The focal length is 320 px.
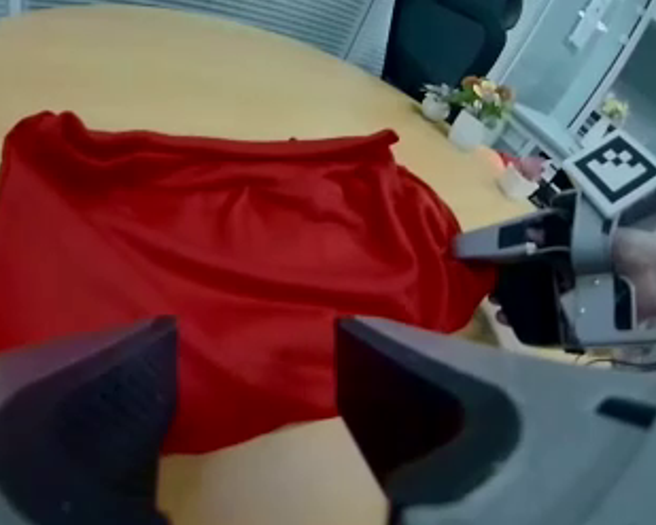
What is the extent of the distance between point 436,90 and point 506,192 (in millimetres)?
257

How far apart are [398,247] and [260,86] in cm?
31.8

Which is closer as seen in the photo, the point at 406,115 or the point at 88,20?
the point at 88,20

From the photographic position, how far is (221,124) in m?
0.312

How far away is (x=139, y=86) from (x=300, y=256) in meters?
0.277

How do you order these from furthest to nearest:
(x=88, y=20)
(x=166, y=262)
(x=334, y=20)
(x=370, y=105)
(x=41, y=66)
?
(x=334, y=20) → (x=370, y=105) → (x=88, y=20) → (x=41, y=66) → (x=166, y=262)

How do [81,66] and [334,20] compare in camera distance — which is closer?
[81,66]

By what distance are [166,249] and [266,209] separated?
0.293 feet

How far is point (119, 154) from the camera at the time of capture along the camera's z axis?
6.87 inches

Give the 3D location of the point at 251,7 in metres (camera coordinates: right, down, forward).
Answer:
(-0.204, -0.742, 0.721)

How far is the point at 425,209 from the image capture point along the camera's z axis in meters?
0.309

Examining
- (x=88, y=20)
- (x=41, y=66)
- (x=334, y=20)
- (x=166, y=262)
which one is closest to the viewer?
(x=166, y=262)

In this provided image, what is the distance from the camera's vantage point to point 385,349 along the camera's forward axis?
0.083 metres

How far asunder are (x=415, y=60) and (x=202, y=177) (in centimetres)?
92.9

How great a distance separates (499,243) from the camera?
0.259 meters

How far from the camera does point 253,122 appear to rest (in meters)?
0.344

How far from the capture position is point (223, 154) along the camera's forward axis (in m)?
0.233

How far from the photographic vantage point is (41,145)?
0.137 metres

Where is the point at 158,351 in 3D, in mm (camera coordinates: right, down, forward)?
(-46, 28, 86)

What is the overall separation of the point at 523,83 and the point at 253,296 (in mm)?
2314

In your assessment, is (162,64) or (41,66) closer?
(41,66)

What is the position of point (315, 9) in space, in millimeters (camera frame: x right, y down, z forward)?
(-10, -800, 818)

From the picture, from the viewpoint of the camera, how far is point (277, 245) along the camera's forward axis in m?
0.229
